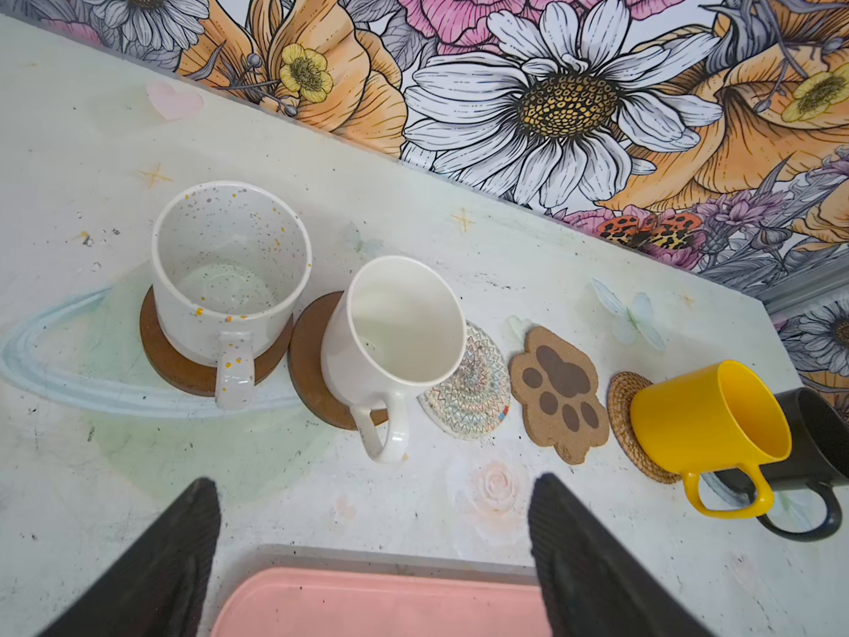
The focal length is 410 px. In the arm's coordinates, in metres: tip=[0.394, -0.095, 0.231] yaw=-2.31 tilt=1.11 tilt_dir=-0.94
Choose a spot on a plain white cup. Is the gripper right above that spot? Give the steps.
Plain white cup: at (401, 303)
Going straight down, the gripper lands at: (244, 551)
Offset right in the picture ≈ 0.077 m
Offset up in the picture ≈ 0.141 m
Picture right, in the arm's axes = (cos(yaw), sin(yaw)) = (cos(-2.31), sin(-2.31)) = (-0.674, -0.739)
Picture up, in the arm's axes = (-sin(yaw), cos(yaw)) = (0.739, -0.674)
Move = offset right × picture right + offset up × picture up = 0.077 × (-0.674, -0.739) + 0.141 × (0.739, -0.674) = (0.052, -0.152) m
Goal = tip + move = (0.394, -0.095) + (0.052, -0.152) = (0.446, -0.247) m
Length of the move = √(0.052² + (-0.152)²) = 0.161 m
Lined up (within 0.02 m)? 0.161 ≥ 0.02, so no
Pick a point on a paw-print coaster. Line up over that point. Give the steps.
Paw-print coaster: at (552, 371)
Going straight down, the gripper lands at: (244, 551)
Offset right in the picture ≈ 0.281 m
Offset up in the picture ≈ 0.147 m
Picture right, in the arm's axes = (cos(yaw), sin(yaw)) = (cos(-2.31), sin(-2.31)) = (-0.674, -0.739)
Picture up, in the arm's axes = (-sin(yaw), cos(yaw)) = (0.739, -0.674)
Move = offset right × picture right + offset up × picture up = 0.281 × (-0.674, -0.739) + 0.147 × (0.739, -0.674) = (-0.081, -0.307) m
Goal = tip + move = (0.394, -0.095) + (-0.081, -0.307) = (0.313, -0.402) m
Length of the move = √((-0.081)² + (-0.307)²) = 0.318 m
Lined up to begin with (within 0.02 m)? 0.318 ≥ 0.02, so no
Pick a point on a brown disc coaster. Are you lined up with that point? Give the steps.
Brown disc coaster: at (308, 382)
Going straight down, the gripper lands at: (244, 551)
Offset right in the picture ≈ 0.029 m
Offset up in the picture ≈ 0.102 m
Picture right, in the arm's axes = (cos(yaw), sin(yaw)) = (cos(-2.31), sin(-2.31)) = (-0.674, -0.739)
Picture up, in the arm's axes = (-sin(yaw), cos(yaw)) = (0.739, -0.674)
Move = offset right × picture right + offset up × picture up = 0.029 × (-0.674, -0.739) + 0.102 × (0.739, -0.674) = (0.056, -0.090) m
Goal = tip + move = (0.394, -0.095) + (0.056, -0.090) = (0.450, -0.185) m
Length of the move = √(0.056² + (-0.090)²) = 0.106 m
Lined up (within 0.02 m)? 0.106 ≥ 0.02, so no
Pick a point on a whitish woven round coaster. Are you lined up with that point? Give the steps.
Whitish woven round coaster: at (467, 405)
Going straight down, the gripper lands at: (244, 551)
Offset right in the picture ≈ 0.174 m
Offset up in the picture ≈ 0.103 m
Picture right, in the arm's axes = (cos(yaw), sin(yaw)) = (cos(-2.31), sin(-2.31)) = (-0.674, -0.739)
Picture up, in the arm's axes = (-sin(yaw), cos(yaw)) = (0.739, -0.674)
Move = offset right × picture right + offset up × picture up = 0.174 × (-0.674, -0.739) + 0.103 × (0.739, -0.674) = (-0.041, -0.198) m
Goal = tip + move = (0.394, -0.095) + (-0.041, -0.198) = (0.353, -0.293) m
Length of the move = √((-0.041)² + (-0.198)²) = 0.202 m
Lined up (within 0.02 m)? 0.202 ≥ 0.02, so no
